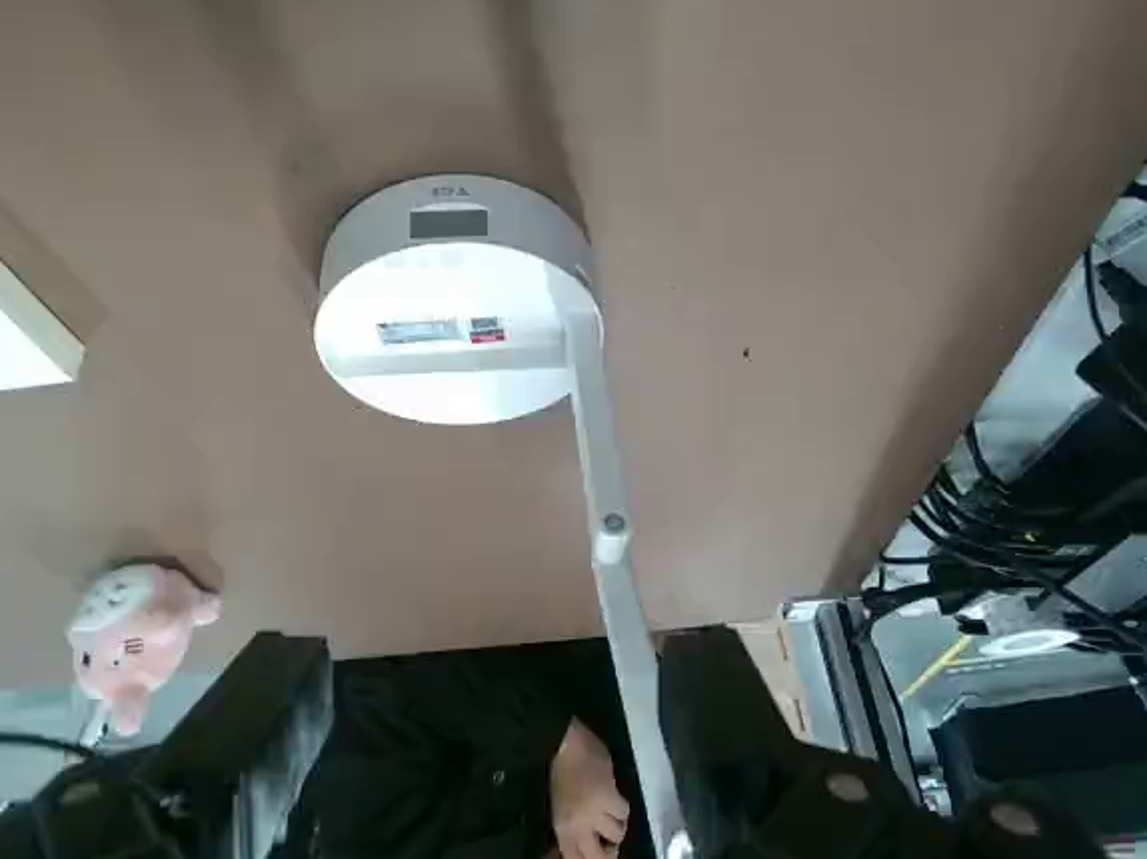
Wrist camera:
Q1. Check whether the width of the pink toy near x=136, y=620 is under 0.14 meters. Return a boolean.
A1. True

